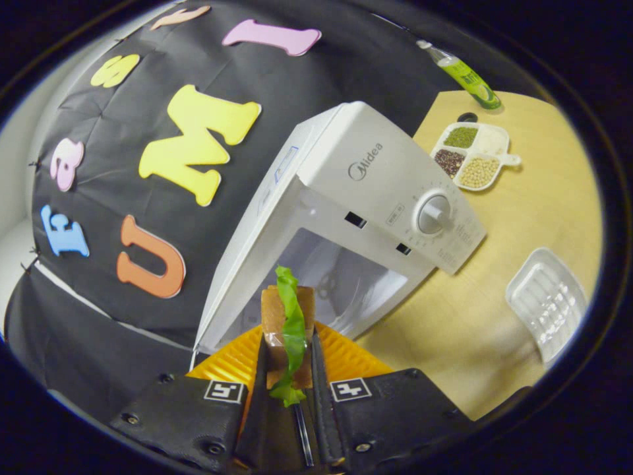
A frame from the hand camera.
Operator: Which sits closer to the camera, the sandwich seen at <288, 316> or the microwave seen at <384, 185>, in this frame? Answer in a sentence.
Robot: The sandwich sits closer.
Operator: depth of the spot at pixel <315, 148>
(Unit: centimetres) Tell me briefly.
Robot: Roughly 14.4 cm.
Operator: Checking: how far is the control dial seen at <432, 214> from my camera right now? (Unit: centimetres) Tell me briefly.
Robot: About 16.5 cm.
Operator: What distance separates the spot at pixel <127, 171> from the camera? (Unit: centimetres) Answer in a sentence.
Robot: It's roughly 42.8 cm from the lens.
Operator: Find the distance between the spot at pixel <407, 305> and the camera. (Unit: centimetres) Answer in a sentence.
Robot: Its depth is about 28.7 cm.
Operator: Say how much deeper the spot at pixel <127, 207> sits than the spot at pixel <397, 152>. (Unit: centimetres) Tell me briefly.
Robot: Close to 33.7 cm.
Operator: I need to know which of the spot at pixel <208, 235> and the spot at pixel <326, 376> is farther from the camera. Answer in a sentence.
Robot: The farther one is the spot at pixel <208, 235>.
